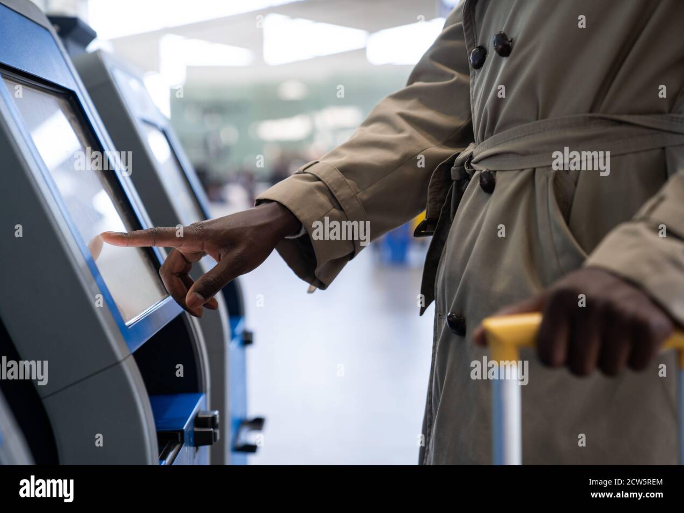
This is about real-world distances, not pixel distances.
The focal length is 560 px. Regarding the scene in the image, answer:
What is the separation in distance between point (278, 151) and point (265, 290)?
1131 cm

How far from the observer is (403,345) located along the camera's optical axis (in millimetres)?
3866

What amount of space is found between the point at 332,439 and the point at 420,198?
181cm

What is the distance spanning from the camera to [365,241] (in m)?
1.03

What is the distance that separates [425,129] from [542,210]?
363 millimetres

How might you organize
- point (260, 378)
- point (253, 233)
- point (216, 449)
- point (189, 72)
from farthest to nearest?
1. point (189, 72)
2. point (260, 378)
3. point (216, 449)
4. point (253, 233)

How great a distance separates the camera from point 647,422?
2.31 ft

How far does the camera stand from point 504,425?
0.51 m

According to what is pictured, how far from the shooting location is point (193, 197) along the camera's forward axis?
6.42ft

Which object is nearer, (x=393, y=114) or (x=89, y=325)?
(x=89, y=325)

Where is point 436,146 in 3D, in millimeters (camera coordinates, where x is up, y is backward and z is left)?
(206, -1053, -176)

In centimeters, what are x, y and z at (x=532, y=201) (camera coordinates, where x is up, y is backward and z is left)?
(8, -79, -27)

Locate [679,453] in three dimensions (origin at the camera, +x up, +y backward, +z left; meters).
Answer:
(-0.20, -0.56, -0.34)

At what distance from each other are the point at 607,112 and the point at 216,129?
1698 cm

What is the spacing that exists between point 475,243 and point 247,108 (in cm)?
1679

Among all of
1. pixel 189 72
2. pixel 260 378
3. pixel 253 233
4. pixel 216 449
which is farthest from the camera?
pixel 189 72

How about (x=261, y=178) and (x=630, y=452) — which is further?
(x=261, y=178)

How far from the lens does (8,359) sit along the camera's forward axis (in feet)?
2.42

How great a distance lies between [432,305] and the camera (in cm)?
537

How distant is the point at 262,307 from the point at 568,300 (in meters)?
4.87

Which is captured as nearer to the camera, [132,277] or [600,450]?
[600,450]

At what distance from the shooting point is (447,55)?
1.08 metres

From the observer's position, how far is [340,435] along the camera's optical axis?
2.65 meters
